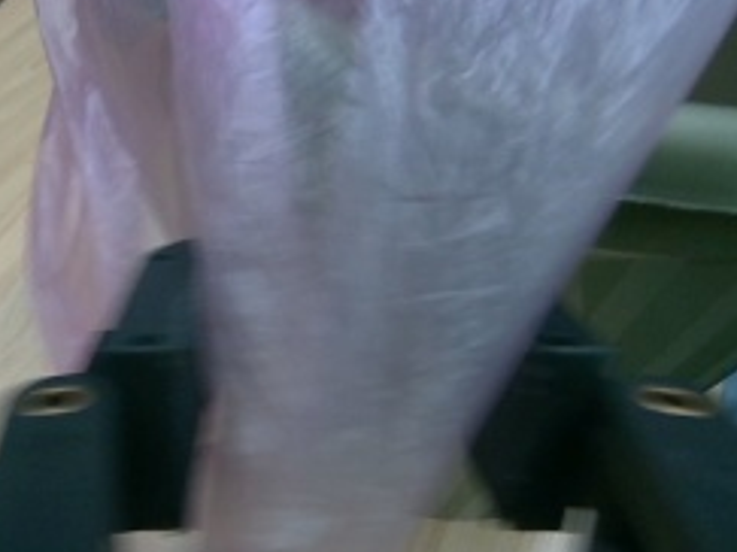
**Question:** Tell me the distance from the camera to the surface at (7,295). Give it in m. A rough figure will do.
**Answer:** The camera depth at the surface at (7,295) is 0.29 metres.

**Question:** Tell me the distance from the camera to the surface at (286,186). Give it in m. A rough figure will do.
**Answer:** The camera depth at the surface at (286,186) is 0.09 metres.

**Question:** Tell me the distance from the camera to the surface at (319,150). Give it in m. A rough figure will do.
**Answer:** The camera depth at the surface at (319,150) is 0.09 metres.

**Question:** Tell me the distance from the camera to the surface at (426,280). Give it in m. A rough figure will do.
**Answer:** The camera depth at the surface at (426,280) is 0.09 metres.

